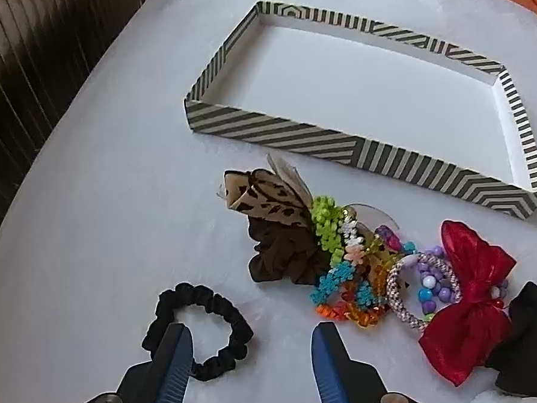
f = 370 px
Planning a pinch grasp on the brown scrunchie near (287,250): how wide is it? 4.6 cm, roughly.
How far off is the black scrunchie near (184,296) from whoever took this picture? That's 23.7 cm.
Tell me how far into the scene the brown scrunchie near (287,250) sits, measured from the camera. I'd say 23.0 cm.
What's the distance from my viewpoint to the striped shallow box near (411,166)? Somewhere near 27.7 cm.
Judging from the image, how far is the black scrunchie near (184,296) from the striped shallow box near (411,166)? Looks like 20.2 cm.
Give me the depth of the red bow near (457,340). The red bow near (457,340) sits about 20.3 cm away.
